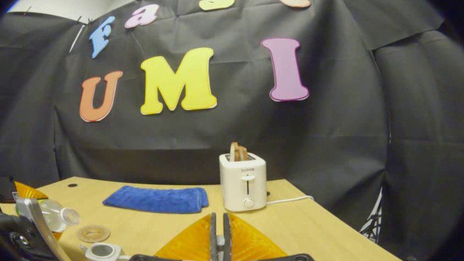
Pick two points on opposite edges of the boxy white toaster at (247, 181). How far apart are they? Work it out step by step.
Actual span ≈ 13.1 cm
Edge pixels: (221, 183), (266, 181)
Apparent span = √((266 - 221)² + (183 - 181)²) = 45 px
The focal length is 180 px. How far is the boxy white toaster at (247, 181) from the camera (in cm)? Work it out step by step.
Distance = focal length × actual span / apparent span = 180 × 13.1 / 45 = 52.4 cm
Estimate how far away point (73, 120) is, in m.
0.86
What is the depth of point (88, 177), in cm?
90.5
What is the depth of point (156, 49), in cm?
75.7
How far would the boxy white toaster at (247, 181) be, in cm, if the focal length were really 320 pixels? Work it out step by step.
Distance = focal length × actual span / apparent span = 320 × 13.1 / 45 = 93.2 cm
